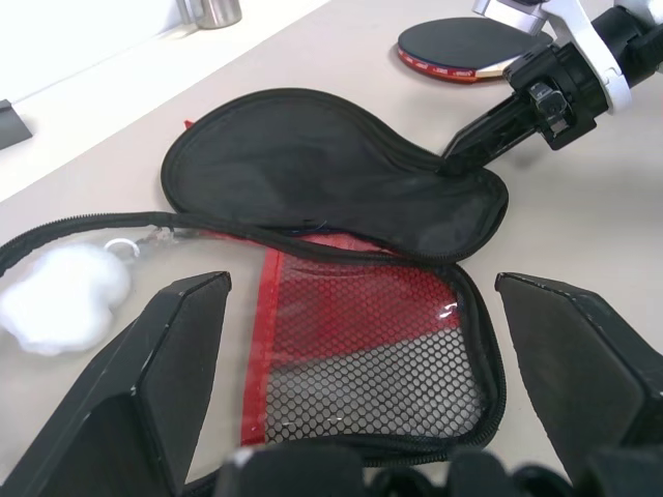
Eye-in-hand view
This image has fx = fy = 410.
Question: Determine the additional camera distance of pixel (396, 303) over pixel (335, 391).
Answer: approximately 3.1 centimeters

Question: Less than 53 centimeters between the lens and pixel (566, 111)? True or false?
Answer: true

Question: If I'm looking through this camera, how far away is pixel (40, 319)?
Answer: approximately 21.2 centimeters

Question: distance from camera to pixel (531, 171)?
Answer: approximately 29.2 centimeters

Question: what is distance between pixel (566, 111) and pixel (335, 391)
Answer: approximately 21.2 centimeters

